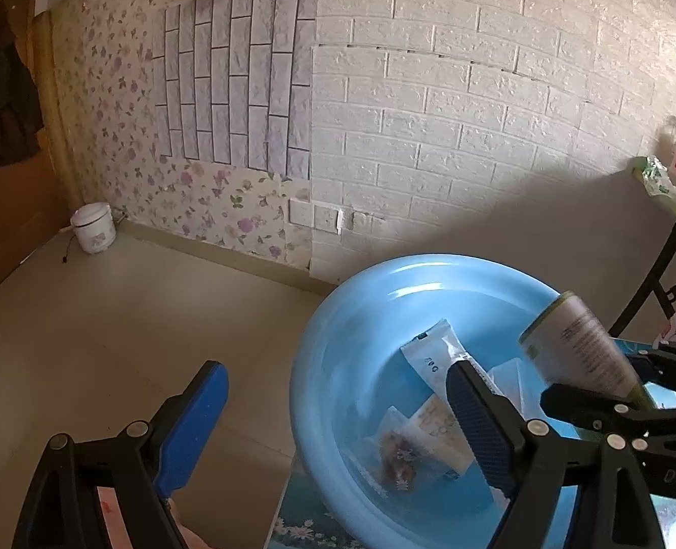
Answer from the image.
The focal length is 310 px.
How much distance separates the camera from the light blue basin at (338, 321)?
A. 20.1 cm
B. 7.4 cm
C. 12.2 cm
A
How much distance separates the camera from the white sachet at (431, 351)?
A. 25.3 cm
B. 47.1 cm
A
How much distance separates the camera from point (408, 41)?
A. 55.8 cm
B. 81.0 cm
A
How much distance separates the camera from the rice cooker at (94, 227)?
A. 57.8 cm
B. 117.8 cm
B
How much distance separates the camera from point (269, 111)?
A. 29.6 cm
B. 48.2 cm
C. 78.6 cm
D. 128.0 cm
C
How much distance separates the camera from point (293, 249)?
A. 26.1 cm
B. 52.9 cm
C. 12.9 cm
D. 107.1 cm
D
